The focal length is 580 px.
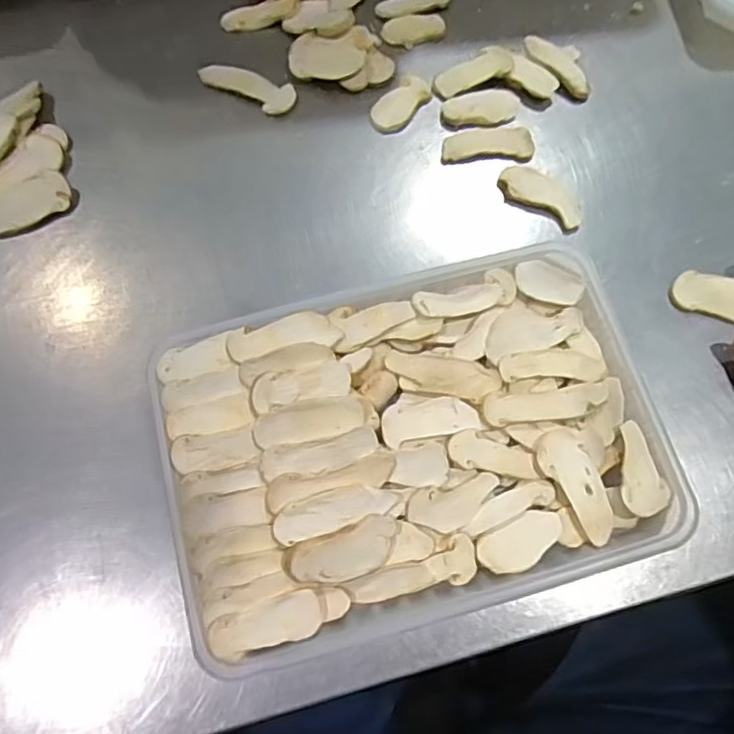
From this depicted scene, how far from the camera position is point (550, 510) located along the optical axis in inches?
10.91

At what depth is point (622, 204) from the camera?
34.2 cm

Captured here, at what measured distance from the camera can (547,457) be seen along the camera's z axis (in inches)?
11.00

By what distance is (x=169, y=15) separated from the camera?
0.38 metres

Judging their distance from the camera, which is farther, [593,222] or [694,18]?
[694,18]

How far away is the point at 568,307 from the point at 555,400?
0.164ft

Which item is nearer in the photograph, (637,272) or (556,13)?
(637,272)

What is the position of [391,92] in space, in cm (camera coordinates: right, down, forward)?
(1.5, -17.1, 36.5)

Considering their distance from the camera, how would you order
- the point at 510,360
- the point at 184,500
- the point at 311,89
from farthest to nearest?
the point at 311,89
the point at 510,360
the point at 184,500

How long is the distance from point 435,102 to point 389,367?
0.18 meters

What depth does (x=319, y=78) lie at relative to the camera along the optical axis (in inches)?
14.23

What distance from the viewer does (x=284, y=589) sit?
257 millimetres

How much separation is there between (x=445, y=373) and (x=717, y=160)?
228mm

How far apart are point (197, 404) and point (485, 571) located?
0.15m

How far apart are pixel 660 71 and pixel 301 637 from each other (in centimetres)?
40.1

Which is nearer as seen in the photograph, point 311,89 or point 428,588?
point 428,588

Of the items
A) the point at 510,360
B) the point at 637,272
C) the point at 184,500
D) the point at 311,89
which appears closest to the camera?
the point at 184,500

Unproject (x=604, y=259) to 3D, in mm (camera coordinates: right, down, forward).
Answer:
(135, -61, 333)

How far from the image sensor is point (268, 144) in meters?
0.35

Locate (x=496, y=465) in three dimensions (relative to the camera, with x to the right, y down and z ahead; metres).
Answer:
(0.063, 0.048, 0.283)

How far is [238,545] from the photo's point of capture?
0.849ft

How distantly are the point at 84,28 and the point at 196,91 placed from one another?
9.1 cm

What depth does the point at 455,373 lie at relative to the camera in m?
0.29
